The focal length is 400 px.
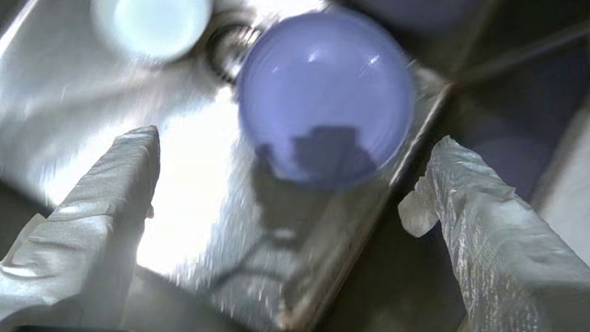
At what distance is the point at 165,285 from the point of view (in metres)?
0.42

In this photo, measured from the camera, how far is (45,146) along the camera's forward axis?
42.3 centimetres

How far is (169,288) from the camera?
419 millimetres

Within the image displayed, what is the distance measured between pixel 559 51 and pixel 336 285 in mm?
309

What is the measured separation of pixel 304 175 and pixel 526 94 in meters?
0.22

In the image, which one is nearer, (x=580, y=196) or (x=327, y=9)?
(x=580, y=196)

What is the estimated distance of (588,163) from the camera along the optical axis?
0.968 ft

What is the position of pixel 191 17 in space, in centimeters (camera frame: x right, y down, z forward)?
(-11.0, -15.8, 41.7)

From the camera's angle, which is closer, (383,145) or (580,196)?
(580,196)

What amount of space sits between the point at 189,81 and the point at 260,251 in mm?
212

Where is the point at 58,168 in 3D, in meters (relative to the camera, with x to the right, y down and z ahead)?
(-0.264, 0.003, 0.424)

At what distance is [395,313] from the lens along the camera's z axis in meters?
0.35

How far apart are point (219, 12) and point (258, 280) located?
31.0 centimetres

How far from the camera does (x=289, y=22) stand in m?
0.45

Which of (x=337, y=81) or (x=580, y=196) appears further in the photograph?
(x=337, y=81)

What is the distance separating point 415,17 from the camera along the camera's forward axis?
17.40 inches

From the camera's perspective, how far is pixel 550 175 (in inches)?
11.65
